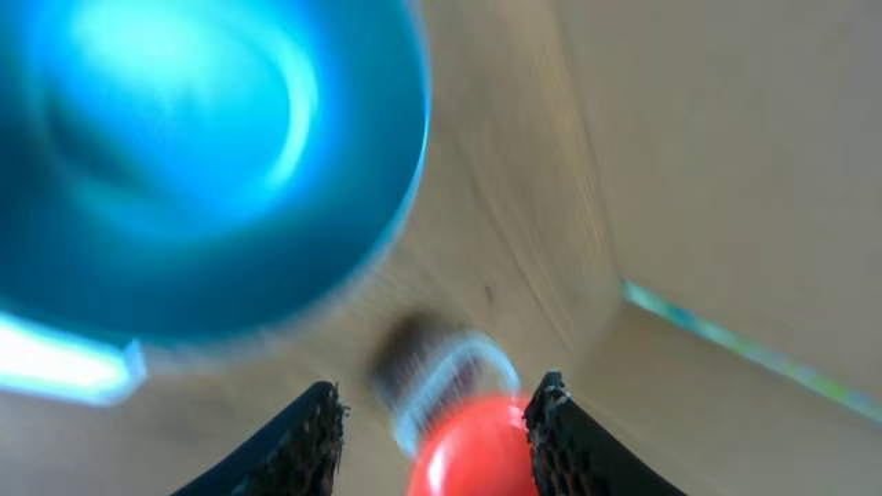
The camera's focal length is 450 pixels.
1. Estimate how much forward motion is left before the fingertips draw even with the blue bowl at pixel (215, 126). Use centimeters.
13.7
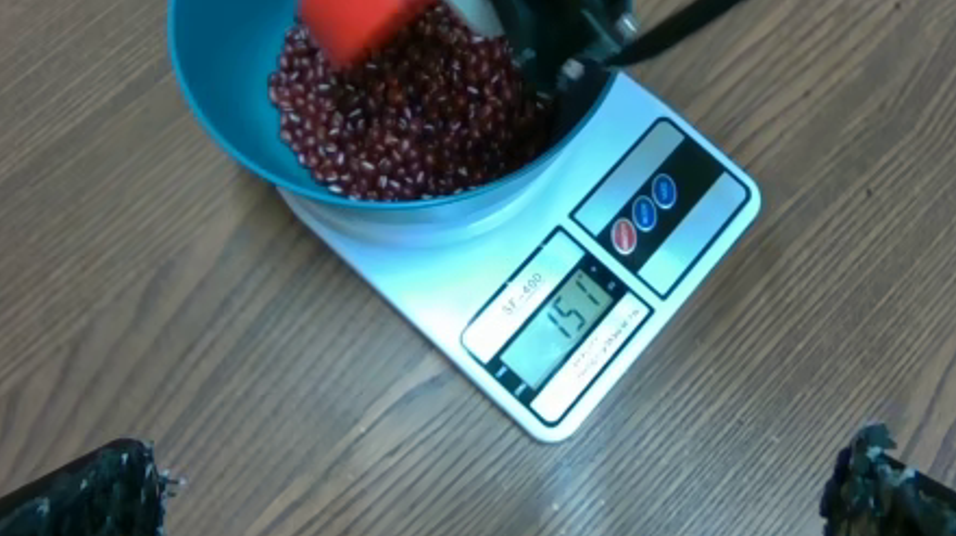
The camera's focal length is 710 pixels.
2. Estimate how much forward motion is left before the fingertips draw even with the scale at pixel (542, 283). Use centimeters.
19.3
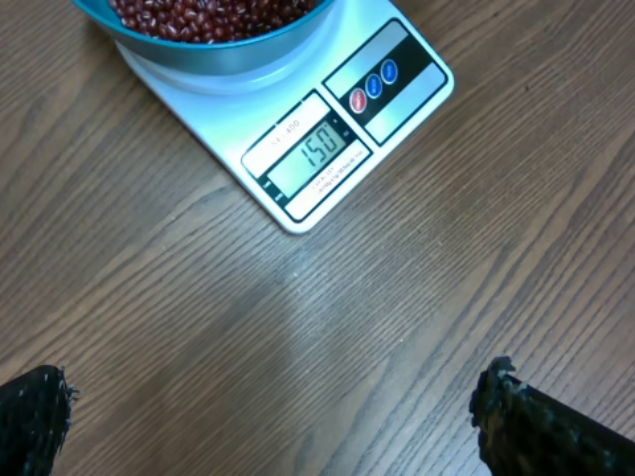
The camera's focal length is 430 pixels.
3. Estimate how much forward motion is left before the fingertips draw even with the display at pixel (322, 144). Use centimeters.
19.7
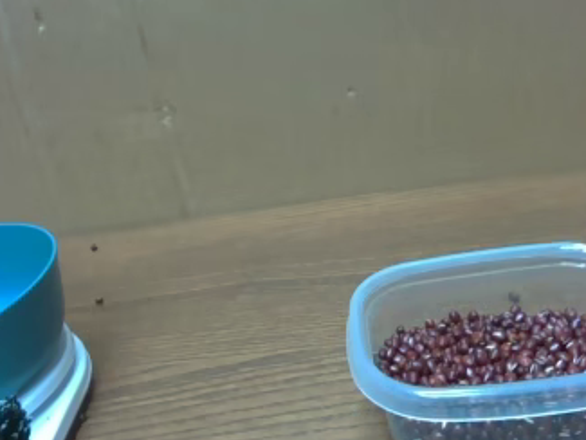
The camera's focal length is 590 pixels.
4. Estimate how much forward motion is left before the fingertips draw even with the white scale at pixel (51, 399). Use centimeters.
20.6
